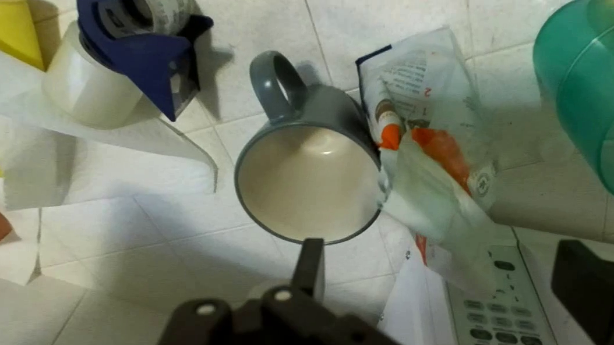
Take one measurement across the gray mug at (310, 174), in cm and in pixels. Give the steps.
Physical size ≈ 12.0 cm
Opposite edges: (301, 242), (324, 84)
Size in the image = sqrt((324 - 301)^2 + (242 - 84)^2) = 160 px
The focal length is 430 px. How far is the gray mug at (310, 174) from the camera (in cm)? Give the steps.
Depth = focal length * physical size / size in the image = 430 * 12.0 / 160 = 32.2 cm
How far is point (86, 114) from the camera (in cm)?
29.6
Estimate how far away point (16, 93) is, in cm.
27.7
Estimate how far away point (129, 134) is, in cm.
32.5
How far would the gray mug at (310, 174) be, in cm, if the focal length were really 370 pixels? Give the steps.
Depth = focal length * physical size / size in the image = 370 * 12.0 / 160 = 27.8 cm
